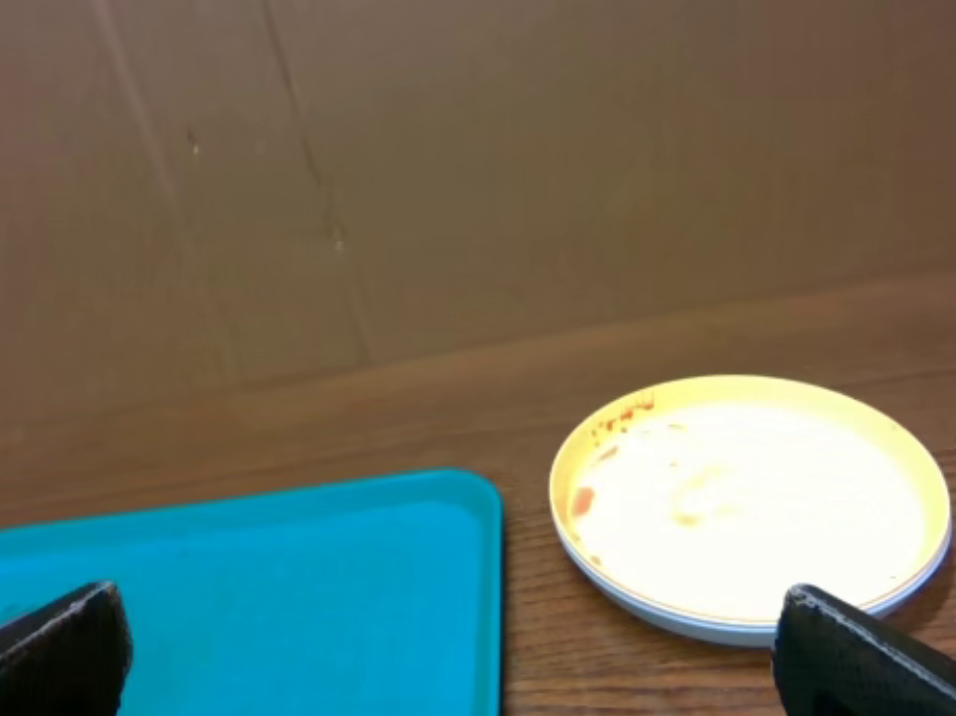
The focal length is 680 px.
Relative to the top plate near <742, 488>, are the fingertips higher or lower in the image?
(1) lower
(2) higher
1

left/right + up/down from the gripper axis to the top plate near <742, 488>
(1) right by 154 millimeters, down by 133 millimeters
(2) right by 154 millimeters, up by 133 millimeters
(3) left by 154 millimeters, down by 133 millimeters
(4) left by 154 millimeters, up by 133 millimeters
1

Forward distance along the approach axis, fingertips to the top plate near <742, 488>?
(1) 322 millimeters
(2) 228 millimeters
2

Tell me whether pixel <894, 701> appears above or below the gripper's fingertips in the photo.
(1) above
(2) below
2

